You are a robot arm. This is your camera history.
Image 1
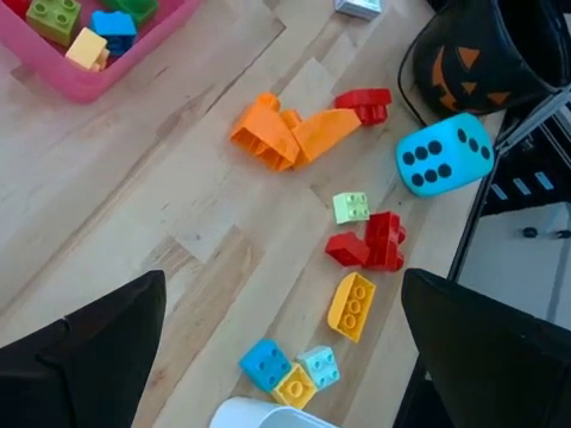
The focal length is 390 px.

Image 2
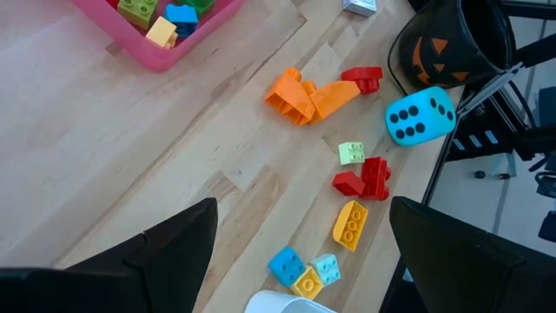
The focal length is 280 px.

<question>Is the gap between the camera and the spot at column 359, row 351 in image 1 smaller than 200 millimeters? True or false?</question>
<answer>false</answer>
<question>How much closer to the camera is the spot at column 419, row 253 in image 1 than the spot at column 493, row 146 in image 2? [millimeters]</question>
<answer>241 millimeters</answer>
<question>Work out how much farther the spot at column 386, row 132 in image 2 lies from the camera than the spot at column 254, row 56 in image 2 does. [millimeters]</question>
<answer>104 millimeters</answer>
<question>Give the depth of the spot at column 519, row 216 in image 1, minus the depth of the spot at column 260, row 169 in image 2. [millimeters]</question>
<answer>1969 millimeters</answer>
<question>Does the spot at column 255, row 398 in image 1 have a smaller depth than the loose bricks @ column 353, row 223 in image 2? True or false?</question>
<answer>true</answer>
